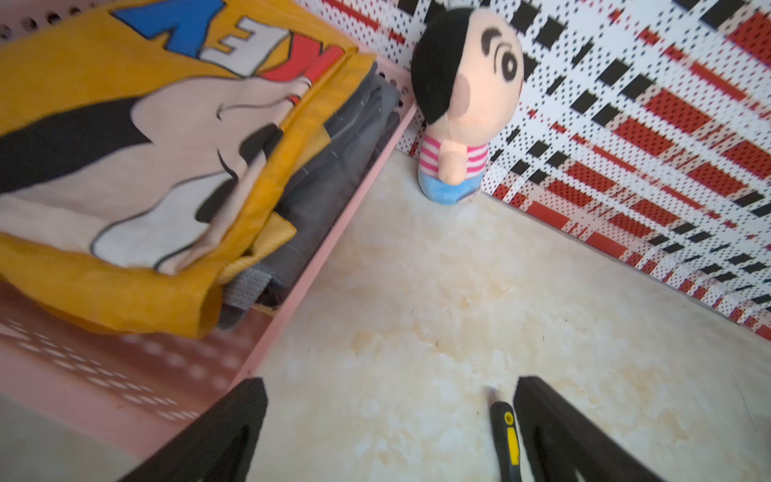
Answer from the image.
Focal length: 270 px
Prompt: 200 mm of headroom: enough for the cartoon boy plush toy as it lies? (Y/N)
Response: Y

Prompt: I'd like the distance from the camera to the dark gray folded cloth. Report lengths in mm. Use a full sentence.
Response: The distance between the lens and the dark gray folded cloth is 195 mm.

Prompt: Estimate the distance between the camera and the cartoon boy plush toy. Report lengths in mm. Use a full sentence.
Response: The image puts the cartoon boy plush toy at a depth of 207 mm.

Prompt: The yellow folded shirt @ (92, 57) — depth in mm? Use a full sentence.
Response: The yellow folded shirt @ (92, 57) appears at a camera distance of 172 mm.

